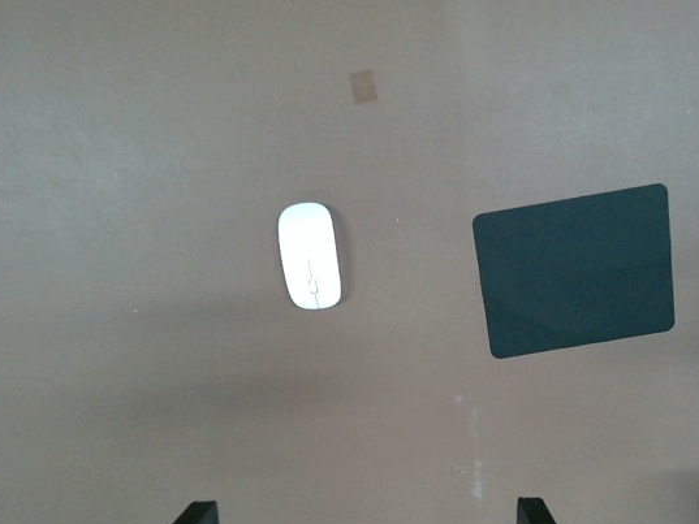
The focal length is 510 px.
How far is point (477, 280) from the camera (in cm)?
54.5
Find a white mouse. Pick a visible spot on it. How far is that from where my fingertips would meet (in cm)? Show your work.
Where the fingertips would meet: pixel (370, 508), depth ≈ 16.4 cm
White mouse: pixel (307, 230), depth ≈ 52.6 cm
Forward = object depth - fingertip depth = 52.6 - 16.4 = 36.2 cm
Right of the fingertips ≈ -8.8 cm
Down from the fingertips ≈ -15.3 cm
Distance = √(forward² + right² + down²) = √(36.2² + (-8.8)² + (-15.3)²) = 40.3 cm
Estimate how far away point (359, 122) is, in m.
0.51
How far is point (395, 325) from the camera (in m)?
0.56
